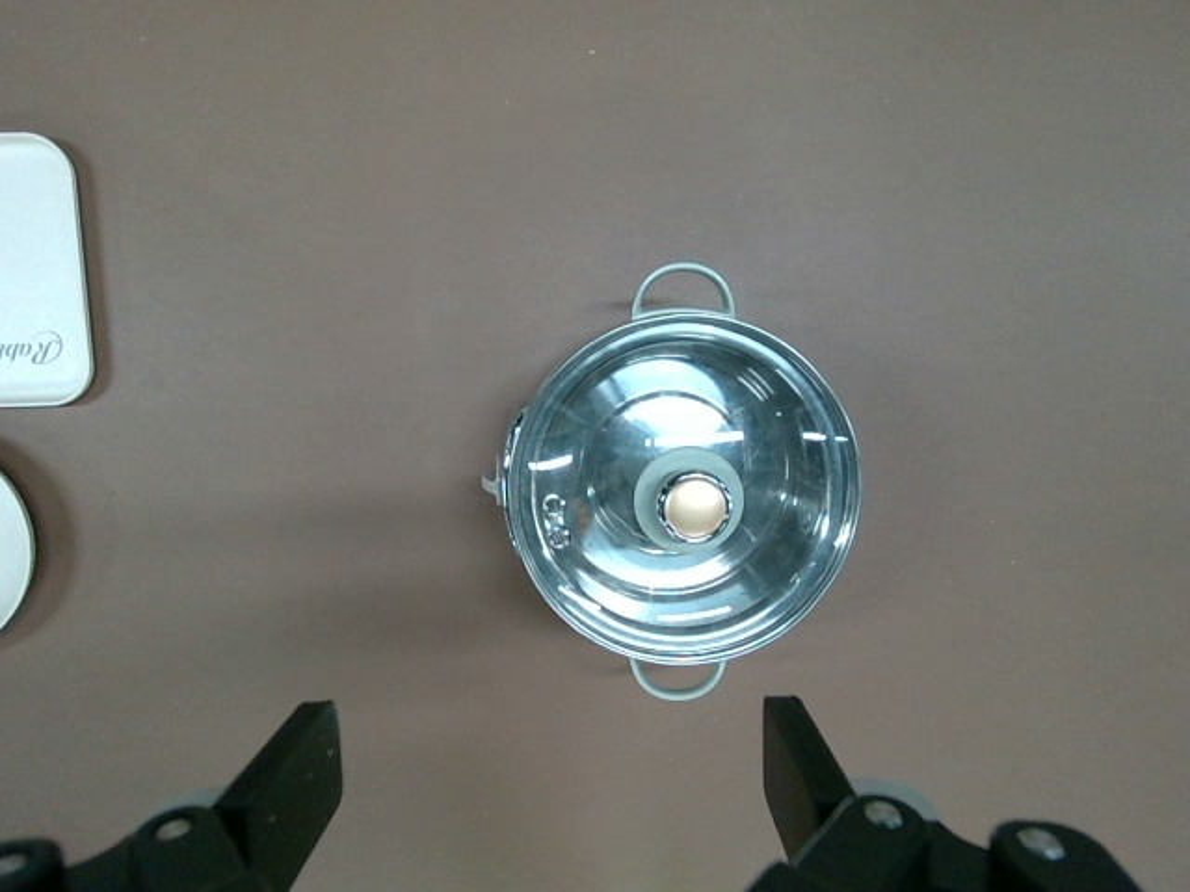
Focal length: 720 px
From the image, the width of the pot is estimated at two hundred forty-two millimetres.
